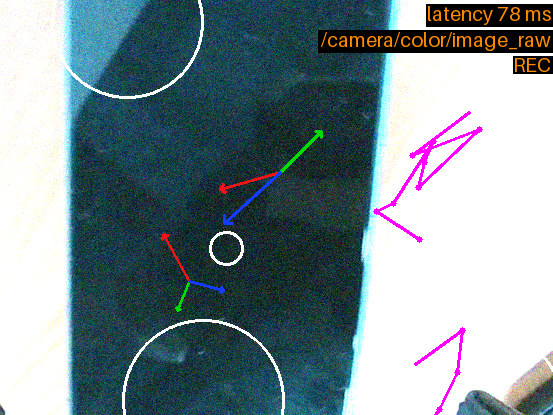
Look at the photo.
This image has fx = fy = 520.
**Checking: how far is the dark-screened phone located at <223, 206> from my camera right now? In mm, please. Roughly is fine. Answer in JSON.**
{"estimate_mm": 115}

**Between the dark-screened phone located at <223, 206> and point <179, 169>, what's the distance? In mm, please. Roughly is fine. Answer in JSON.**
{"estimate_mm": 13}

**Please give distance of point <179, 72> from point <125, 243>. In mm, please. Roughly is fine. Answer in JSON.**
{"estimate_mm": 41}

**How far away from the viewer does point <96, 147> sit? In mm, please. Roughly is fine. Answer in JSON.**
{"estimate_mm": 115}

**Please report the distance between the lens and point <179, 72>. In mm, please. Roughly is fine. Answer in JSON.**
{"estimate_mm": 113}

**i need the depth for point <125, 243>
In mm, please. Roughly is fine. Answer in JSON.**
{"estimate_mm": 118}

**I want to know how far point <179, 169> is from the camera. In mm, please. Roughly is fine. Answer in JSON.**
{"estimate_mm": 115}

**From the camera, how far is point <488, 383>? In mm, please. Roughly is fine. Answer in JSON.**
{"estimate_mm": 127}

